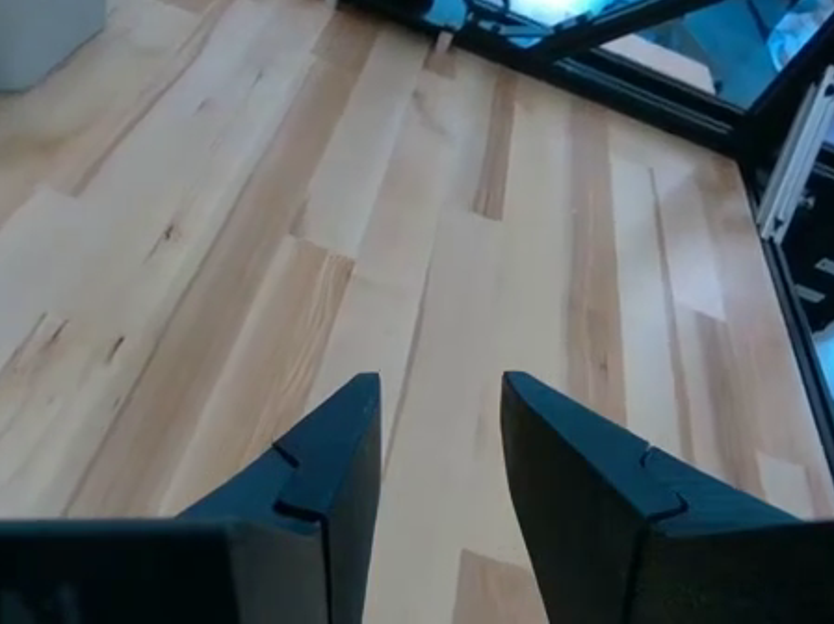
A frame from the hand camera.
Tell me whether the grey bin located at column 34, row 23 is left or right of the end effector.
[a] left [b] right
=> a
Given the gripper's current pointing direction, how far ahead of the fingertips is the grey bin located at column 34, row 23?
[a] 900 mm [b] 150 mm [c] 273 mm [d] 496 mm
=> c
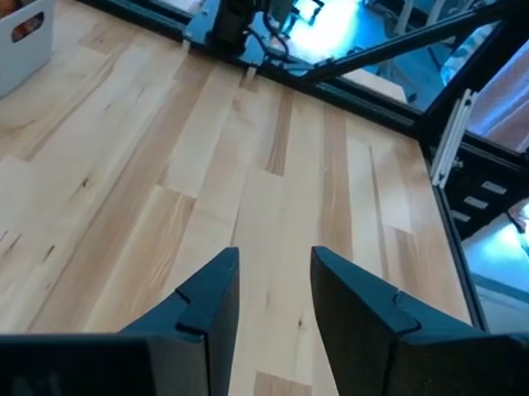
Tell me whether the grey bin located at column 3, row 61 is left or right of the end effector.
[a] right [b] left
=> b
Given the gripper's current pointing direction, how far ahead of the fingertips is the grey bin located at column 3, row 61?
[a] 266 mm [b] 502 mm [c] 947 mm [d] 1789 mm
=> a
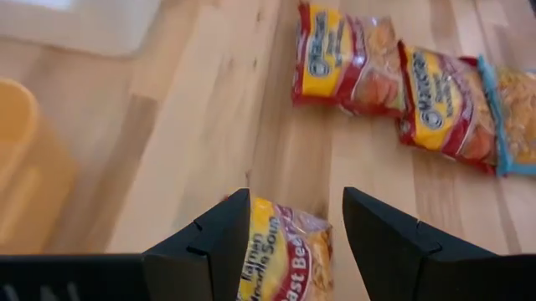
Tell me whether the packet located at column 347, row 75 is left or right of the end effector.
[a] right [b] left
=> a
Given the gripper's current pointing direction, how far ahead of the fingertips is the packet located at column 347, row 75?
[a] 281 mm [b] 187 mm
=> b
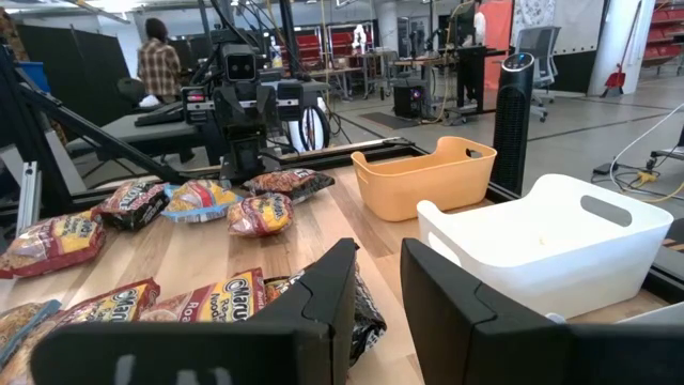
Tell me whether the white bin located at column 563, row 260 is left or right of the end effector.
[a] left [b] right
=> b
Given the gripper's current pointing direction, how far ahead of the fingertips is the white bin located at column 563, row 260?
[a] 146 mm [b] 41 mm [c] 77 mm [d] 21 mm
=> a
